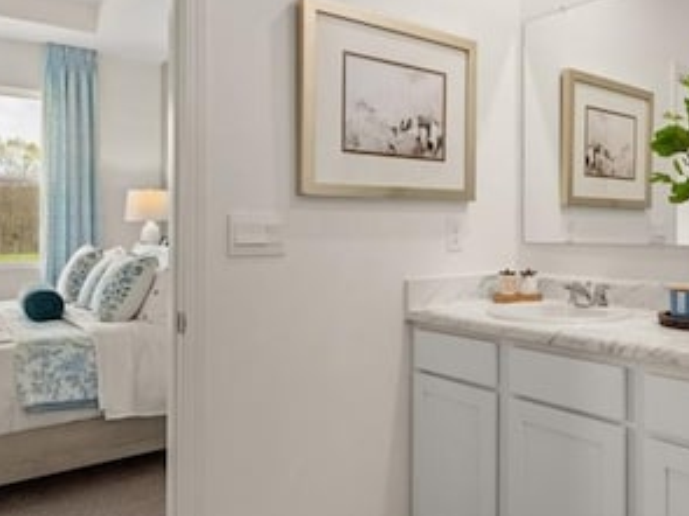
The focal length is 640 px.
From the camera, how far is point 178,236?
1.83 m

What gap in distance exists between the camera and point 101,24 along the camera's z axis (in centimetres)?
522

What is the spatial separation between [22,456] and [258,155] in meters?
2.01

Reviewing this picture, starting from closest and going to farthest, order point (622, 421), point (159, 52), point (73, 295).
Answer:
1. point (622, 421)
2. point (73, 295)
3. point (159, 52)

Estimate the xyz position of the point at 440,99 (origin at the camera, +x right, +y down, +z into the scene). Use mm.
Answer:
(340, -555, 2203)

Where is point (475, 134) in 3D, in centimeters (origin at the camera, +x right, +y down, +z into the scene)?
(48, -45, 229)

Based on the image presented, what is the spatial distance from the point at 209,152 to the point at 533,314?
1098mm

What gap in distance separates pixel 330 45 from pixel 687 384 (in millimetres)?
1397

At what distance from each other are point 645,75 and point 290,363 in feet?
4.79

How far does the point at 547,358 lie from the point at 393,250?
0.69 meters

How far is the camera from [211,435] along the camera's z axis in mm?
1897

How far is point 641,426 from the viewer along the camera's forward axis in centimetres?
143

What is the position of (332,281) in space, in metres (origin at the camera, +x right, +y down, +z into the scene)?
(-0.02, 0.07, 2.06)

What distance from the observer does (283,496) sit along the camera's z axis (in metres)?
2.01

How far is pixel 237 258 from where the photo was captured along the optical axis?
1.90m

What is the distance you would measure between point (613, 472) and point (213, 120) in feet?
4.54

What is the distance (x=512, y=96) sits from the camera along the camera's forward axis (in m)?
2.41

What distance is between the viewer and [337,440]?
6.89 ft

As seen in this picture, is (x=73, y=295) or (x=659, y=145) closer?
(x=659, y=145)

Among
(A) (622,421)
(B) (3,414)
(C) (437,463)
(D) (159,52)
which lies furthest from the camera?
(D) (159,52)

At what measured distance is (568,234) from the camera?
7.40 feet

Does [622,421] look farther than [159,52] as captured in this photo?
No

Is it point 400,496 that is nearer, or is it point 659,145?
point 659,145
